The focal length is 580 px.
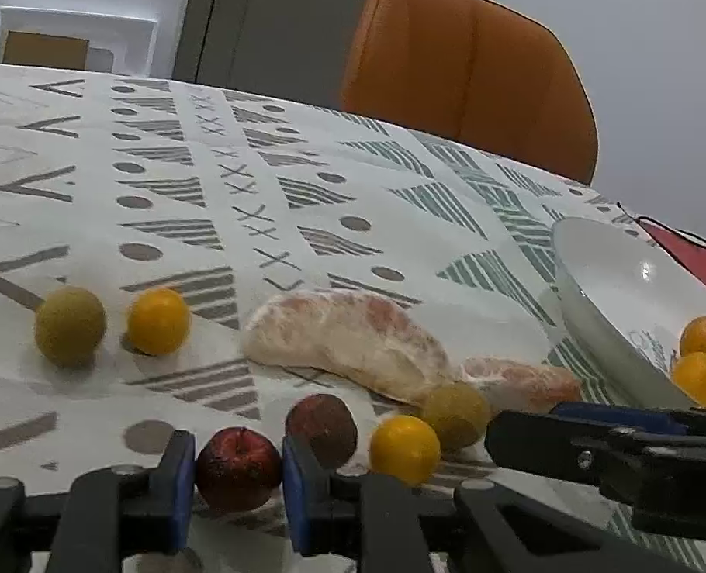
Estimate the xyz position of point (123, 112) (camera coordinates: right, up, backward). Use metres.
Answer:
(-0.156, 0.124, -0.367)

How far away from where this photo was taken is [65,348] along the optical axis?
173mm

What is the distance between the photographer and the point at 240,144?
378 mm

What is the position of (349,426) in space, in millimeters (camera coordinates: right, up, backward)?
(0, -44, -180)

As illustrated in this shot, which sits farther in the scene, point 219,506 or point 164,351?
point 164,351

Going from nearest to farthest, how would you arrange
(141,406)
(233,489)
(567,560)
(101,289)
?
(567,560) < (233,489) < (141,406) < (101,289)

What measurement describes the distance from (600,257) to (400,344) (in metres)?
0.225

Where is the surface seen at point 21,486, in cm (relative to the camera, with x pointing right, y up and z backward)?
(-5.6, -3.5, -8.3)

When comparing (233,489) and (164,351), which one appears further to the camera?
(164,351)

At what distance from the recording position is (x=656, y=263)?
1.326 feet

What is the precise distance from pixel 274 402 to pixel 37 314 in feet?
0.292

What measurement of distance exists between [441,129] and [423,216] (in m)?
0.488

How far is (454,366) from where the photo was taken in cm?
25.3

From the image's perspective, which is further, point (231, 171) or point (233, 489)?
point (231, 171)

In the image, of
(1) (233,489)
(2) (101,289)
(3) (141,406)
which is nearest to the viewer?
(1) (233,489)

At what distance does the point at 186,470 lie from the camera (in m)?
0.116

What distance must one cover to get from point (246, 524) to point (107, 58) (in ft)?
5.243

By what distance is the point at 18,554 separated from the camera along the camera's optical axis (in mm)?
75

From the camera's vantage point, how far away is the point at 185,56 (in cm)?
152.1

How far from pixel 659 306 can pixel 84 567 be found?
1.394 feet

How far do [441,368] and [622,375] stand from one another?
0.116m

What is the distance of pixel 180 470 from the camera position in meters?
0.111

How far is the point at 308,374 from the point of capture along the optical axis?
22.2cm
